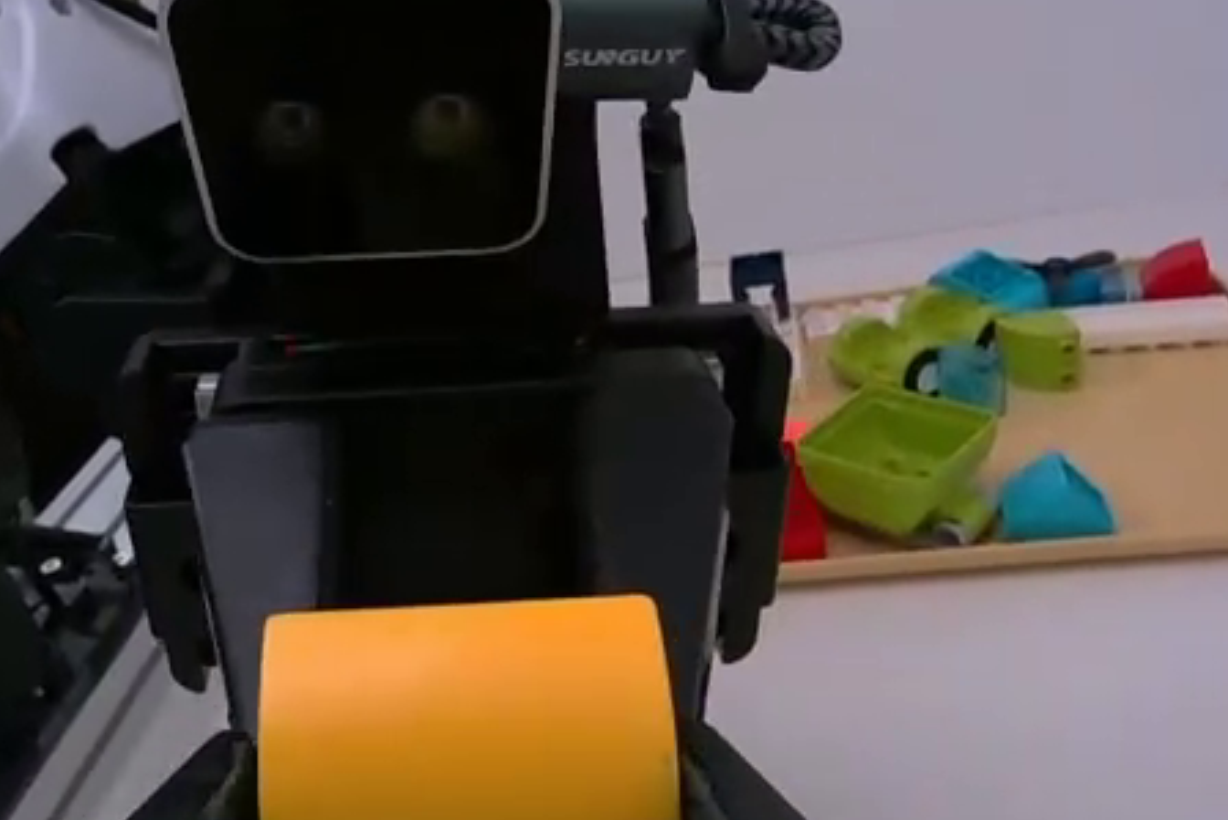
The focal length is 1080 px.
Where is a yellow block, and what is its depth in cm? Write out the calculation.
Pixel: (470, 769)
Endpoints: (261, 815), (678, 815)
Size in pixels = 678 − 261 = 417 px
Real size ≈ 3.2 cm
Distance = focal length × real size ÷ size in pixels = 1080 × 3.2 ÷ 417 = 8.3 cm
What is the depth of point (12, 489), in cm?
41.1
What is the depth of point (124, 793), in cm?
45.2
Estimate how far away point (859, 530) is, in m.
0.474
